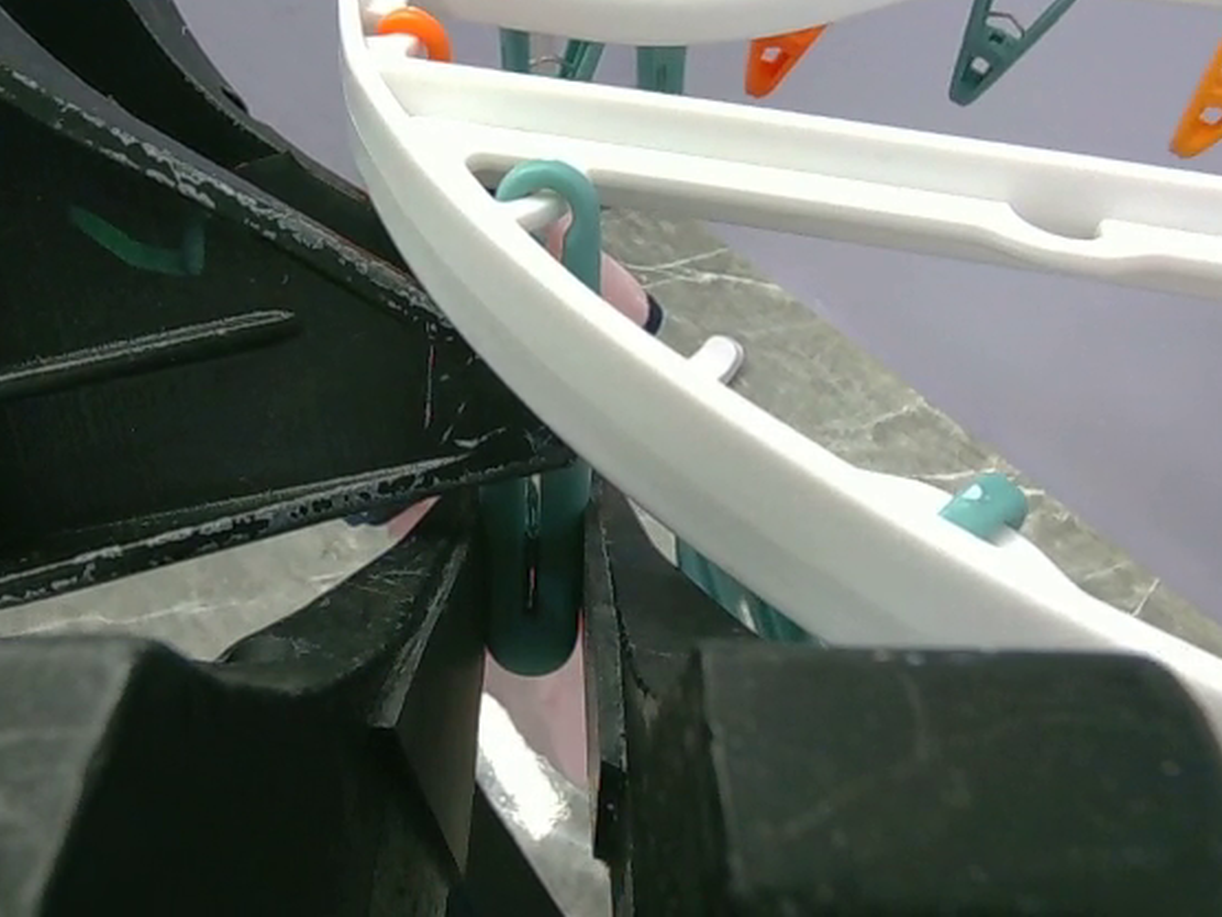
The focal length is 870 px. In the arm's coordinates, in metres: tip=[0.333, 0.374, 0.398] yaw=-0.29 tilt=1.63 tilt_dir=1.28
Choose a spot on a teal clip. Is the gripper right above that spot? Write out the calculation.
Teal clip: pixel (537, 588)
Going straight down, the gripper lands at: (535, 492)
Gap right in the image: about 0.001 m
Gap up in the image: about -0.025 m
Image right, in the arm's axes = (cos(yaw), sin(yaw)) = (cos(-0.29), sin(-0.29)) = (0.958, -0.286)
Image up, in the arm's axes = (-sin(yaw), cos(yaw)) = (0.286, 0.958)
Move = gap right * image right + gap up * image up = 0.001 * (0.958, -0.286) + (-0.025) * (0.286, 0.958) = (-0.006, -0.024) m
Goal = tip + move = (0.333, 0.374) + (-0.006, -0.024) = (0.327, 0.350) m
Length of the move = sqrt((-0.006)^2 + (-0.024)^2) = 0.025 m
Lined up (within 0.02 m)? 0.025 >= 0.02, so no
